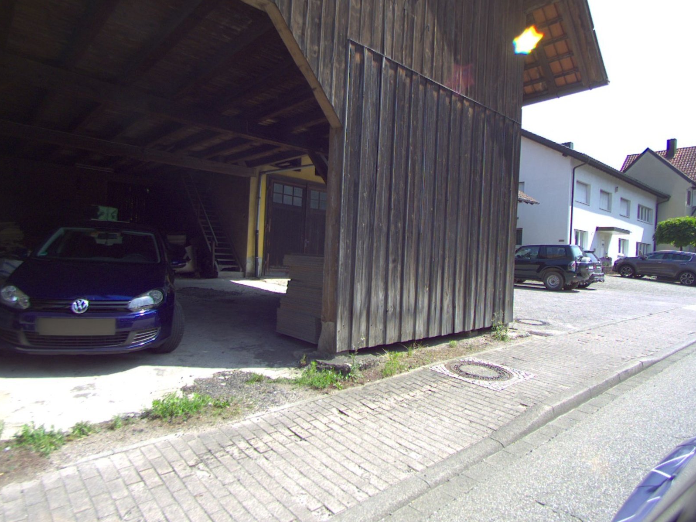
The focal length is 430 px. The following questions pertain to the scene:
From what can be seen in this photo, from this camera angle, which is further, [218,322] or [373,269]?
[218,322]

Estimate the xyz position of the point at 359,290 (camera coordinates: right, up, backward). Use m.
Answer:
(0.13, -0.34, -5.16)

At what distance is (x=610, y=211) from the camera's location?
100 ft

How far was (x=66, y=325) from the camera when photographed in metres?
3.87

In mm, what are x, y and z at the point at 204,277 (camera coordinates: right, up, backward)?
(-4665, -520, -13802)

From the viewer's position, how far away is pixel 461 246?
21.7 feet

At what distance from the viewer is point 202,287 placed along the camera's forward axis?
35.8ft

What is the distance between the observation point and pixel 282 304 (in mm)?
6066

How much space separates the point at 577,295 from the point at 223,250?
1249 centimetres

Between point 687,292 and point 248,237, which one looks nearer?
point 248,237

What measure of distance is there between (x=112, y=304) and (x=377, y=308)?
9.69ft

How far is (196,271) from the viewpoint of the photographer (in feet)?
45.9

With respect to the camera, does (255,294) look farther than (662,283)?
No

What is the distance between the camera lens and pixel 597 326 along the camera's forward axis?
9.08 meters

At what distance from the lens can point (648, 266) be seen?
79.9ft

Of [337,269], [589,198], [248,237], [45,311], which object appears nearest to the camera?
[45,311]

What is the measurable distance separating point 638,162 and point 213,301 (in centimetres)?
4305

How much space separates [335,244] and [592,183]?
28.5 m

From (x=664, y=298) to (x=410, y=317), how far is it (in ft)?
49.2

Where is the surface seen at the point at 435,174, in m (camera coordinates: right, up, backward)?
(1.22, 1.17, -6.15)

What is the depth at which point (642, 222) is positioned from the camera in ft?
116

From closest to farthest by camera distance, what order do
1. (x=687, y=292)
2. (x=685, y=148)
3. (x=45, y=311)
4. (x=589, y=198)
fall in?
(x=45, y=311), (x=687, y=292), (x=589, y=198), (x=685, y=148)

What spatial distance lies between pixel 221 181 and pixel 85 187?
5.11m
